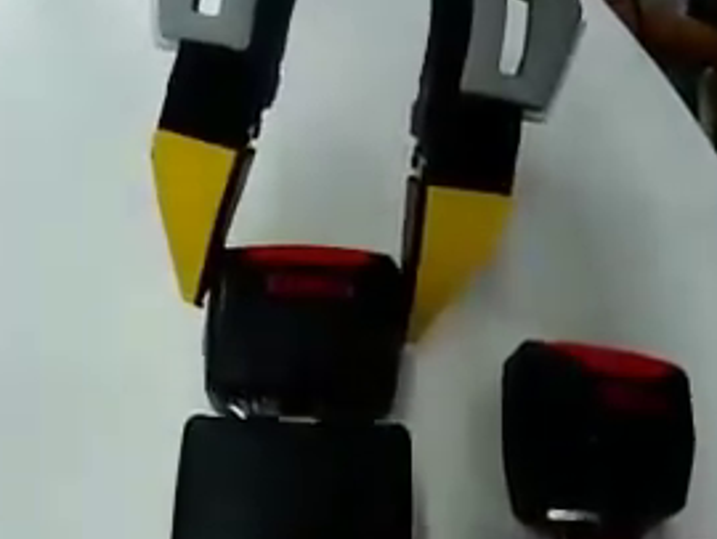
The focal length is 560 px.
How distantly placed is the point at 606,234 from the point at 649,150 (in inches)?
3.14

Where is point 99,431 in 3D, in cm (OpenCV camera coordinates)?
(-7.3, 4.4, 14.1)

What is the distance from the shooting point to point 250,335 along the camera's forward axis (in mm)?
139

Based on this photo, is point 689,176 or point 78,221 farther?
point 689,176

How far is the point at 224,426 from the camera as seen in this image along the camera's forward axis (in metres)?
0.114

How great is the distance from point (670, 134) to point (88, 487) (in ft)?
1.015

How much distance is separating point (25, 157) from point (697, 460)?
0.927ft

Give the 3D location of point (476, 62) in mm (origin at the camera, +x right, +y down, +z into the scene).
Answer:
(30, -52, 131)

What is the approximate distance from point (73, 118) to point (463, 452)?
213 millimetres

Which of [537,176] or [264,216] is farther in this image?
[537,176]

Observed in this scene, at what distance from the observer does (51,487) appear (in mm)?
129

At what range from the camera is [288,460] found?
0.110 metres

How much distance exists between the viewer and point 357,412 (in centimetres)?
14.0

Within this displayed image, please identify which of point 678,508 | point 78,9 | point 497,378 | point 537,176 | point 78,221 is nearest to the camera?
point 678,508

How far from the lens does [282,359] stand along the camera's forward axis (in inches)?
5.39

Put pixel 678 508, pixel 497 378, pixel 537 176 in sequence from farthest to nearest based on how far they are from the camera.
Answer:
pixel 537 176, pixel 497 378, pixel 678 508

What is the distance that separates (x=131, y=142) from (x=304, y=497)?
170mm

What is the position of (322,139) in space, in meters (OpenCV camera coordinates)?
(-0.013, -0.053, 0.222)

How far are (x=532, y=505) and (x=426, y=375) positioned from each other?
0.164 feet

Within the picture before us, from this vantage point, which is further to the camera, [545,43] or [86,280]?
[86,280]

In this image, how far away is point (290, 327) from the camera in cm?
14.0

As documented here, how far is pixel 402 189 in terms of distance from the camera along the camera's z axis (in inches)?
8.18

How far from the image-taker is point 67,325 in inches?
6.34
